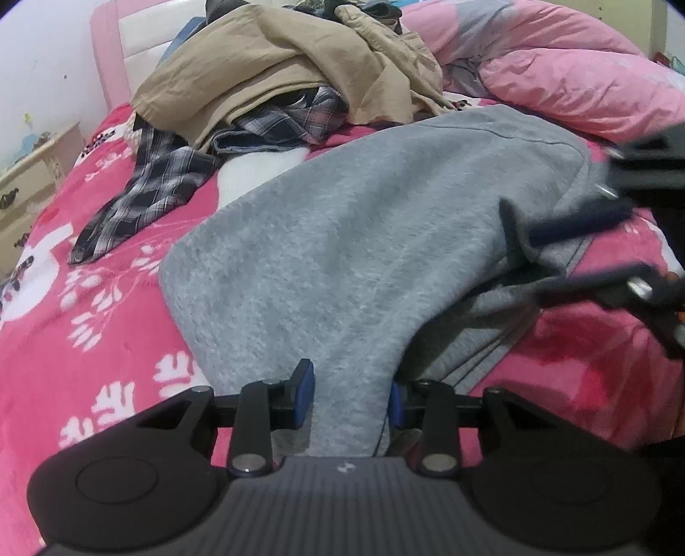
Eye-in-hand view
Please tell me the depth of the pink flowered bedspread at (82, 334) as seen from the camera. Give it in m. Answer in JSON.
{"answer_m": 0.203}

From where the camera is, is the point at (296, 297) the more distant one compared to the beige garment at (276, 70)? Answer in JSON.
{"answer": false}

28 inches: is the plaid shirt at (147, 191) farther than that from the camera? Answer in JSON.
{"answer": false}

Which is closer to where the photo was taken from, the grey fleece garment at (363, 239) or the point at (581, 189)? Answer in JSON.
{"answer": "grey fleece garment at (363, 239)"}

